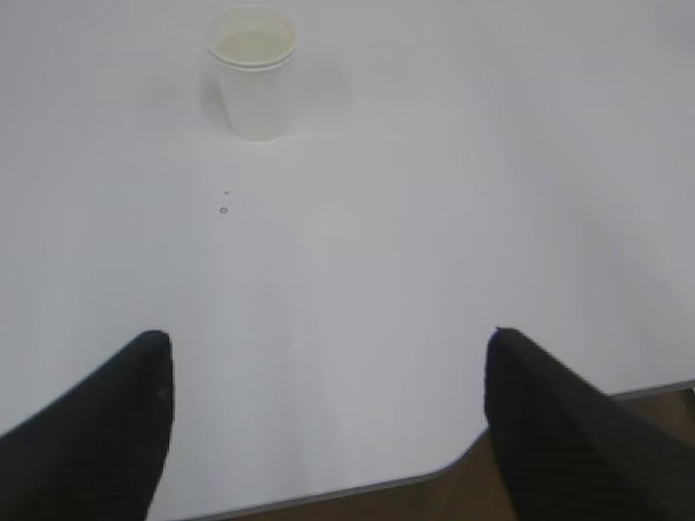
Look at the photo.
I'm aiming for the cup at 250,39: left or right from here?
For alignment with the cup at 250,39, the direction of travel is left.
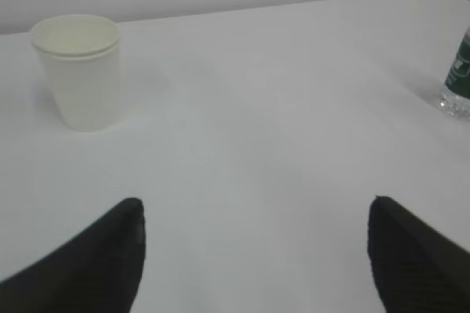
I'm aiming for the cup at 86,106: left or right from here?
For alignment with the cup at 86,106, the direction of travel is left.
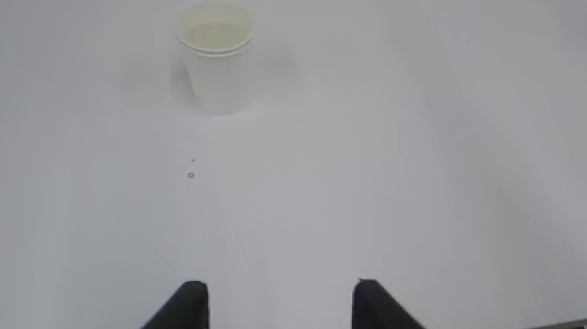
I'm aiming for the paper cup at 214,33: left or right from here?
For alignment with the paper cup at 214,33, the direction of travel is left.
